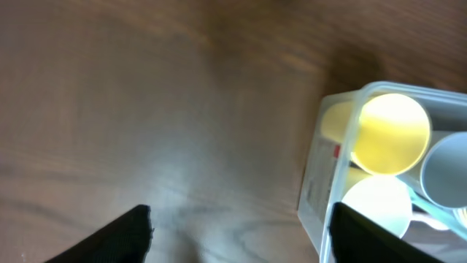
In the left-right direction, the container at [443, 103] is displaced from the claw by 18.8 cm to the right.
The TCP must translate sideways to align with the yellow cup at [395, 131], by 16.0 cm to the right.
To be level with the yellow cup at [395, 131], the gripper must still advance 14.1 cm.
The fingertips would draw level with the container at [443, 103] after a forward move of 13.1 cm.
